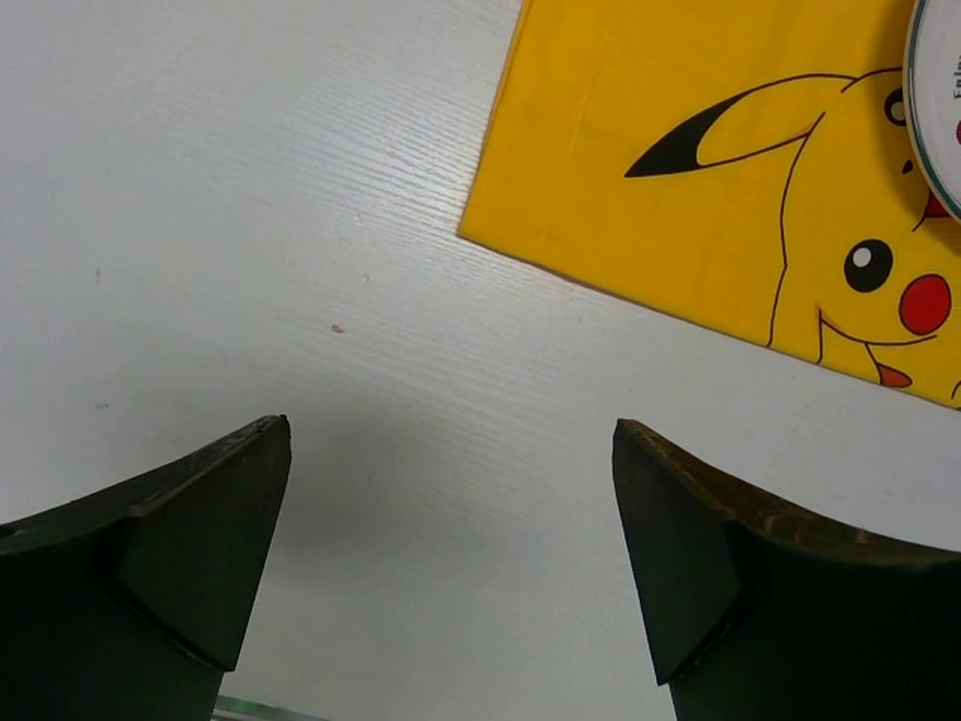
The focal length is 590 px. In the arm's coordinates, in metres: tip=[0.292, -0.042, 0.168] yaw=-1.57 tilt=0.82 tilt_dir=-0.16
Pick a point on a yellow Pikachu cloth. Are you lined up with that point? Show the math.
Yellow Pikachu cloth: pixel (701, 161)
Going straight down, the gripper lands at: (410, 373)
Error right in the image ≈ 0.151 m
Error up in the image ≈ 0.109 m
Image right, in the arm's axes = (cos(yaw), sin(yaw)) = (cos(-1.57), sin(-1.57)) = (0.001, -1.000)
Image up, in the arm's axes = (-sin(yaw), cos(yaw)) = (1.000, 0.001)
Move = error right × image right + error up × image up = 0.151 × (0.001, -1.000) + 0.109 × (1.000, 0.001) = (0.109, -0.151) m
Goal = tip + move = (0.292, -0.042) + (0.109, -0.151) = (0.401, -0.193) m
Length of the move = √(0.109² + (-0.151)²) = 0.186 m
Lined up (within 0.02 m)? 0.186 ≥ 0.02, so no
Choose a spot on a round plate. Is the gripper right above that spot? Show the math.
Round plate: pixel (933, 63)
Going straight down, the gripper lands at: (410, 373)
Error right in the image ≈ 0.270 m
Error up in the image ≈ 0.160 m
Image right, in the arm's axes = (cos(yaw), sin(yaw)) = (cos(-1.57), sin(-1.57)) = (0.001, -1.000)
Image up, in the arm's axes = (-sin(yaw), cos(yaw)) = (1.000, 0.001)
Move = error right × image right + error up × image up = 0.270 × (0.001, -1.000) + 0.160 × (1.000, 0.001) = (0.160, -0.270) m
Goal = tip + move = (0.292, -0.042) + (0.160, -0.270) = (0.452, -0.312) m
Length of the move = √(0.160² + (-0.270)²) = 0.314 m
Lined up (within 0.02 m)? 0.314 ≥ 0.02, so no
